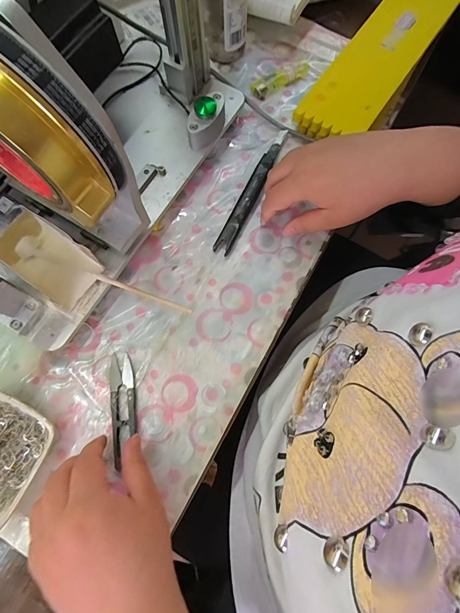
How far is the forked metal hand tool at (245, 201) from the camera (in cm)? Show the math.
Edge pixels: (283, 130), (222, 248)
Actual size across the line of sight: about 14.4 cm
Apparent size = sqrt((283 - 222)^2 + (248 - 130)^2) = 133 px
Focal length: about 320 px
Depth = focal length * actual size / apparent size = 320 * 14.4 / 133 = 34.6 cm
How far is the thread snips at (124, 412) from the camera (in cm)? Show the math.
Edge pixels: (115, 353), (120, 471)
Actual size across the line of sight: about 10.8 cm
Apparent size = sqrt((120 - 115)^2 + (471 - 353)^2) = 118 px
Depth = focal length * actual size / apparent size = 320 * 10.8 / 118 = 29.3 cm
